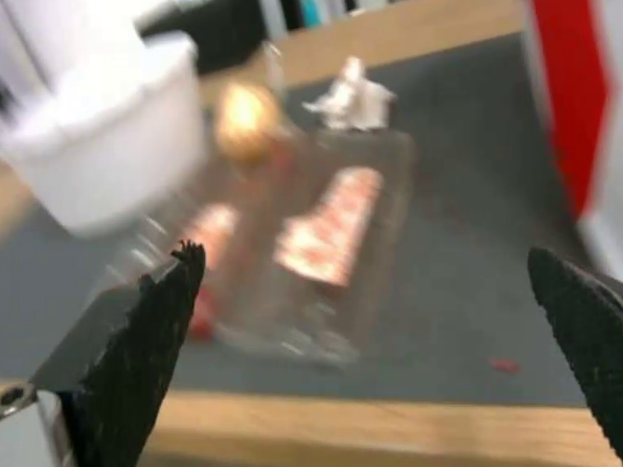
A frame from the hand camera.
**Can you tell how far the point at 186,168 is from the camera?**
0.474 m

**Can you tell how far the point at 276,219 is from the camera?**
0.361 m

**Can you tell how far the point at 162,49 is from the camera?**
0.558 m

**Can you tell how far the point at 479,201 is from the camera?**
0.288 m

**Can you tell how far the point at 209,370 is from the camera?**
0.267 m

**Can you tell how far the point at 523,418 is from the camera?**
0.181 m

